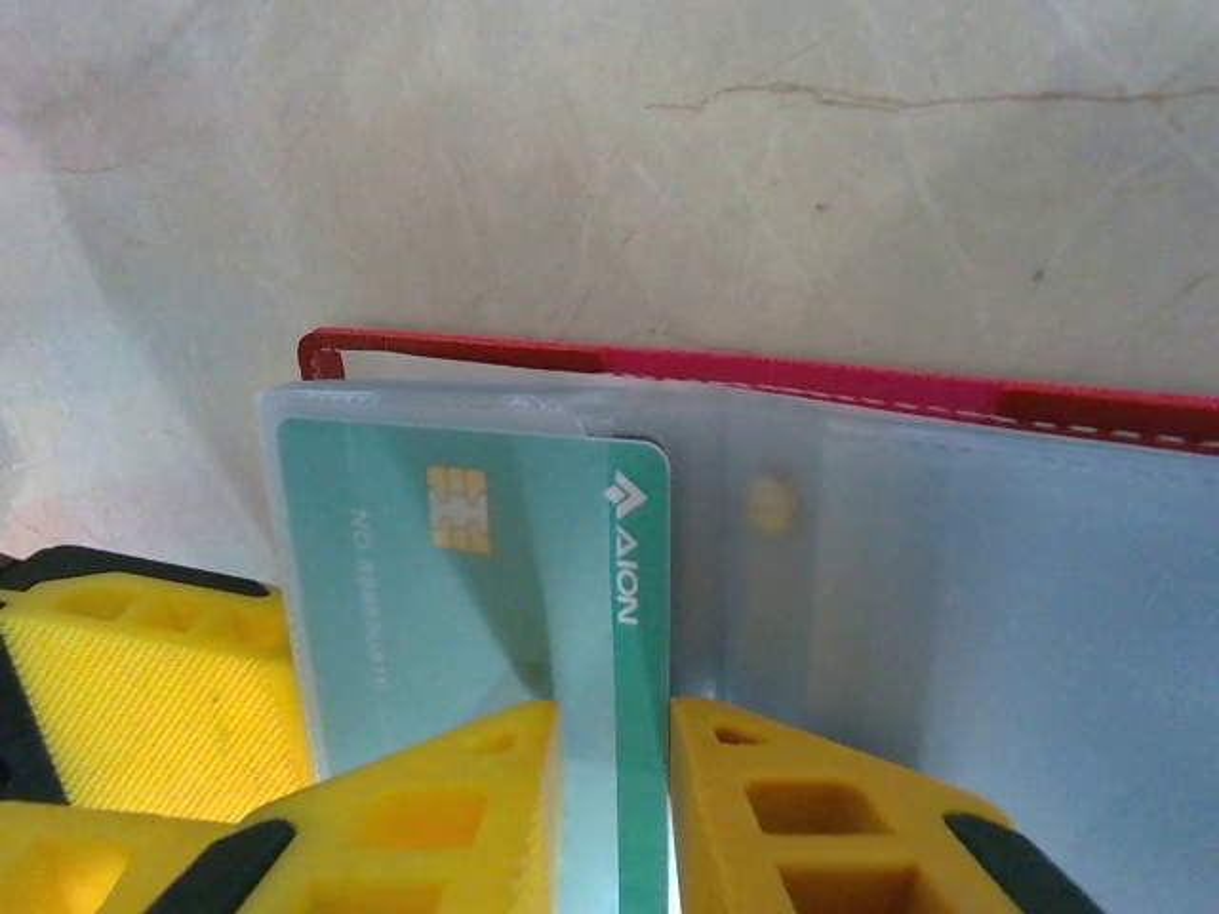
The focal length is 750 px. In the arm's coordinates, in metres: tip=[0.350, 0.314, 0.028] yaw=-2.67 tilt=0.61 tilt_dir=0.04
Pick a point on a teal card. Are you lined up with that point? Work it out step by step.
Teal card: at (484, 570)
Going straight down, the gripper lands at: (612, 741)
Error right in the image: about -0.016 m
Error up in the image: about 0.021 m
Image right, in the arm's axes = (cos(yaw), sin(yaw)) = (cos(-2.67), sin(-2.67)) = (-0.891, -0.454)
Image up, in the arm's axes = (-sin(yaw), cos(yaw)) = (0.454, -0.891)
Move = error right * image right + error up * image up = -0.016 * (-0.891, -0.454) + 0.021 * (0.454, -0.891) = (0.024, -0.011) m
New position = tip + move = (0.350, 0.314) + (0.024, -0.011) = (0.374, 0.303) m
Length of the move = sqrt(0.024^2 + (-0.011)^2) = 0.026 m
Lined up (within 0.02 m)? 0.026 >= 0.02, so no
